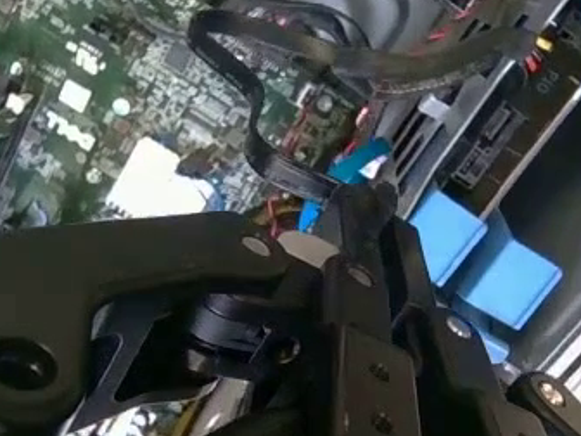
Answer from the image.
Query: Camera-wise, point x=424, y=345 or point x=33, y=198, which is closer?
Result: Between point x=33, y=198 and point x=424, y=345, the nearer to the camera turns out to be point x=424, y=345.
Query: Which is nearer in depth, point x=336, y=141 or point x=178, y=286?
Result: Of point x=178, y=286 and point x=336, y=141, the one nearer the lens is point x=178, y=286.
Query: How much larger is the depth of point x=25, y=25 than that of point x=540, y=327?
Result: The offset in depth of point x=25, y=25 relative to point x=540, y=327 is 11.2 cm.
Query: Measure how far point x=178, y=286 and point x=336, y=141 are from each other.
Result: A straight line from point x=178, y=286 to point x=336, y=141 would be 26.0 cm long.
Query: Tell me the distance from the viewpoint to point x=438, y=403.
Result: Point x=438, y=403 has a depth from the camera of 10.6 cm.
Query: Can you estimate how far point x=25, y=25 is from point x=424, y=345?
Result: Measured point to point, point x=424, y=345 and point x=25, y=25 are 30.2 cm apart.
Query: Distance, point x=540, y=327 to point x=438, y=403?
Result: Measured point to point, point x=540, y=327 and point x=438, y=403 are 15.0 cm apart.
